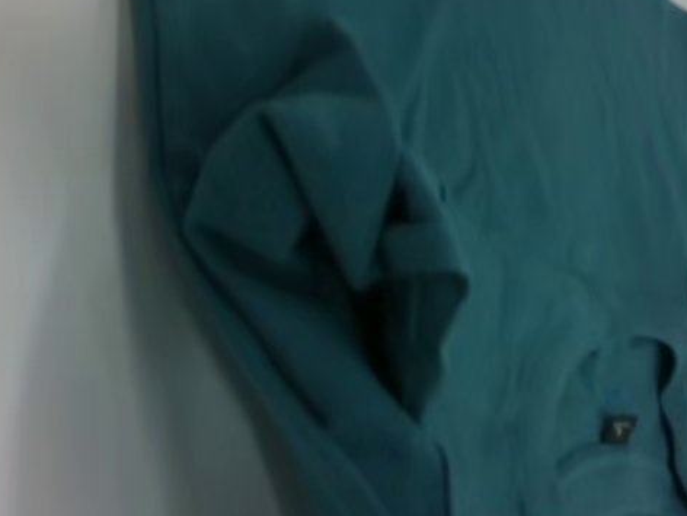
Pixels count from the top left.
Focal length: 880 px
1. whats closer to the camera the point at (x=63, y=302) or the point at (x=268, y=28)
the point at (x=63, y=302)
2. whats closer to the camera the point at (x=90, y=45) or the point at (x=24, y=324)
the point at (x=24, y=324)
3. whats closer to the camera the point at (x=192, y=70) or the point at (x=25, y=115)
the point at (x=25, y=115)
4. Work out how far the point at (x=24, y=324) is from the point at (x=192, y=70).
9.3 centimetres
5. distance the point at (x=268, y=28) and the point at (x=25, y=115)
9.9 centimetres
